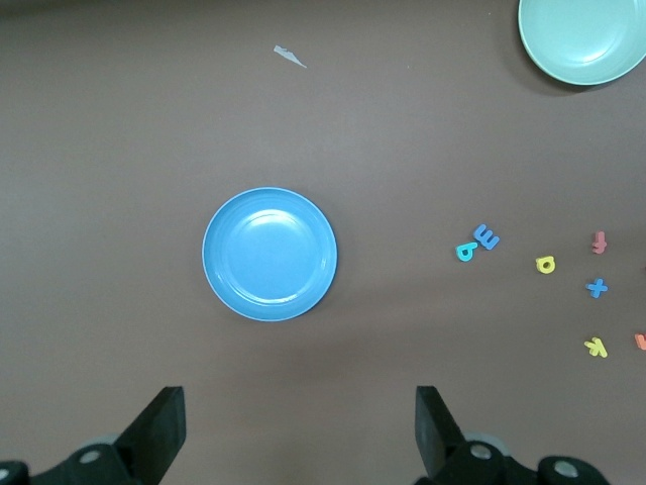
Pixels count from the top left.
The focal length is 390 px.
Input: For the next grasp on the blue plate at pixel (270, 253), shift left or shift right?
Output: Left for the blue plate at pixel (270, 253).
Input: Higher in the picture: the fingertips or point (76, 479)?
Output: The fingertips are higher in the picture.
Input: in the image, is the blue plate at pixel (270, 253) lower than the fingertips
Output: No.
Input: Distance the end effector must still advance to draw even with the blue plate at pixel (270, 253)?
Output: That'd be 43.0 centimeters.
